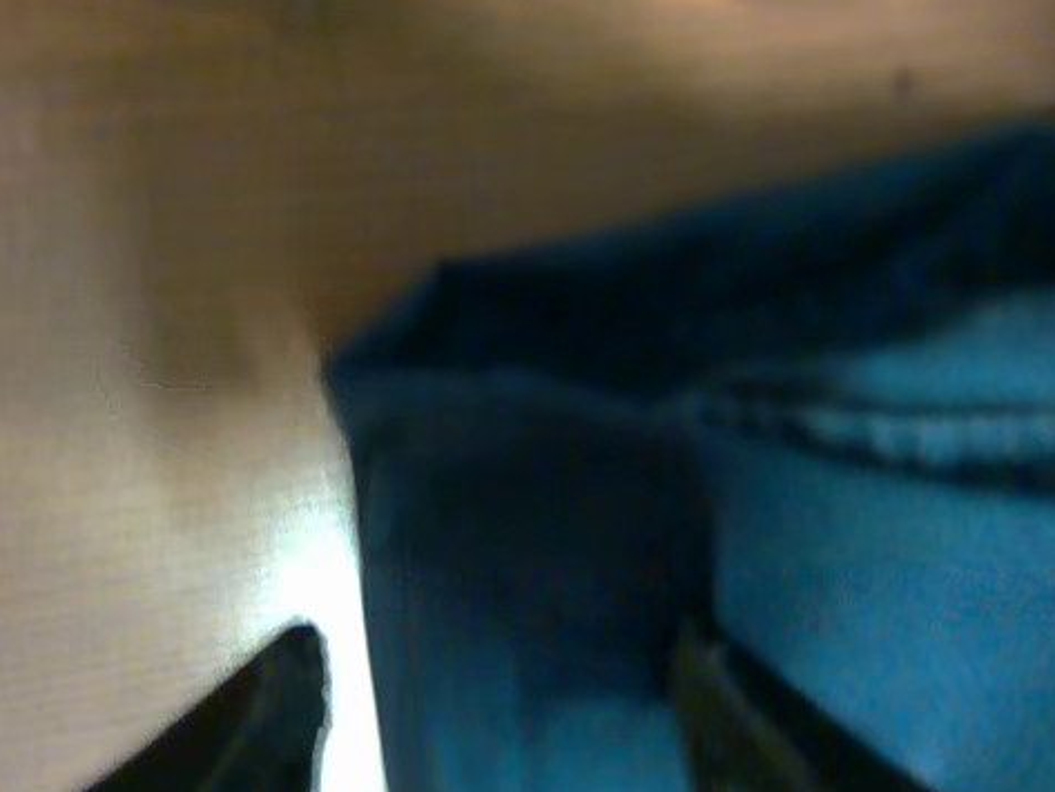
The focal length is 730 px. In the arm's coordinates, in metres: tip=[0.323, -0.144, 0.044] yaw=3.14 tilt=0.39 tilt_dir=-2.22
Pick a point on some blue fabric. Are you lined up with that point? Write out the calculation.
Blue fabric: at (806, 411)
Going straight down, the gripper lands at: (445, 551)
Error right in the picture: about 0.074 m
Error up in the picture: about 0.024 m
Picture right, in the arm's axes = (cos(yaw), sin(yaw)) = (cos(3.14), sin(3.14)) = (-1.000, 0.002)
Picture up, in the arm's axes = (-sin(yaw), cos(yaw)) = (-0.002, -1.000)
Move = error right * picture right + error up * picture up = 0.074 * (-1.000, 0.002) + 0.024 * (-0.002, -1.000) = (-0.074, -0.024) m
Target = tip + move = (0.323, -0.144) + (-0.074, -0.024) = (0.249, -0.168) m
Distance to move = sqrt((-0.074)^2 + (-0.024)^2) = 0.078 m
Lined up (within 0.02 m)? 0.078 >= 0.02, so no
